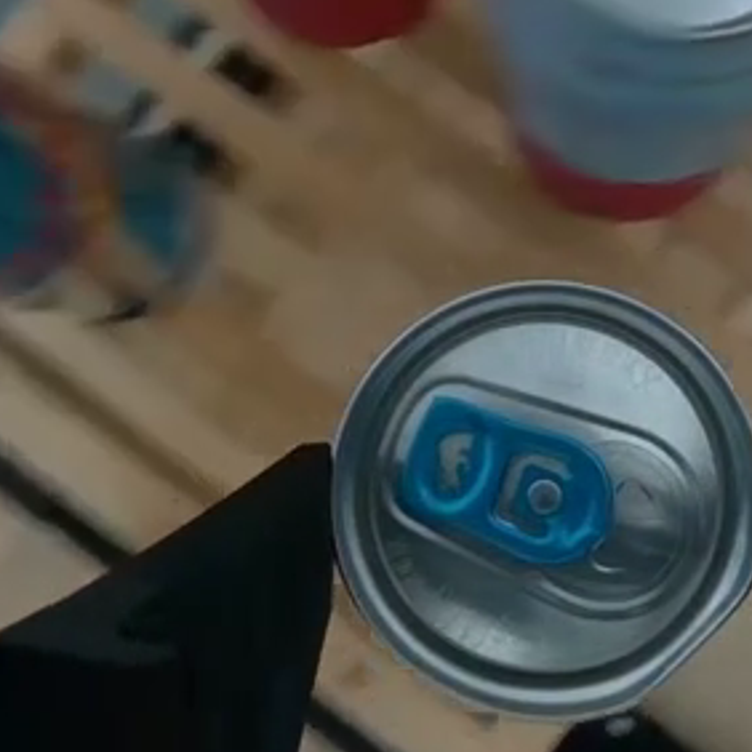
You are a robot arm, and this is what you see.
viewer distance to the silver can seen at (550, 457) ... 4 inches
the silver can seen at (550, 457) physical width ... 2 inches
